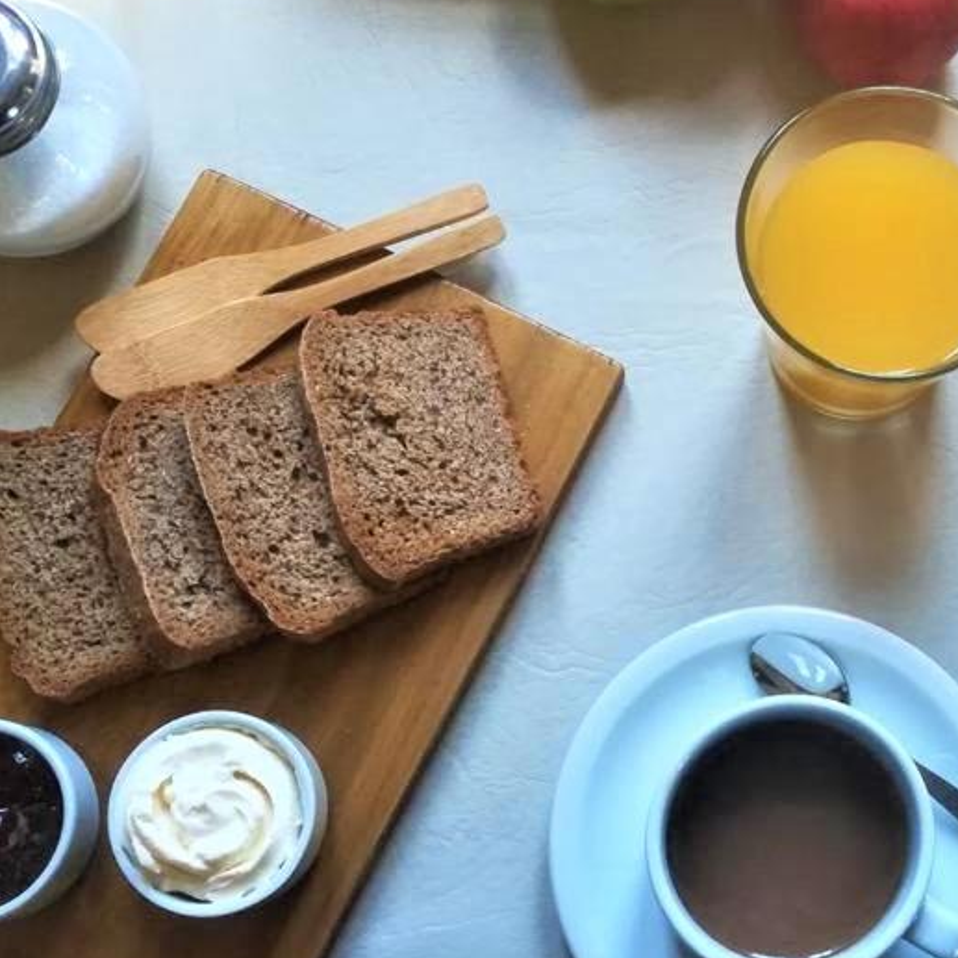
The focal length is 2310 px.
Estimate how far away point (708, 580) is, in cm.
76.6
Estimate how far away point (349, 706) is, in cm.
74.8
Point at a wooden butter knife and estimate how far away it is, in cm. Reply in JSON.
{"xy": [258, 271], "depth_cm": 76.7}
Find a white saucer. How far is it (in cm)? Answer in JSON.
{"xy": [645, 936], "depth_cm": 72.5}
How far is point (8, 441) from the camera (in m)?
0.756
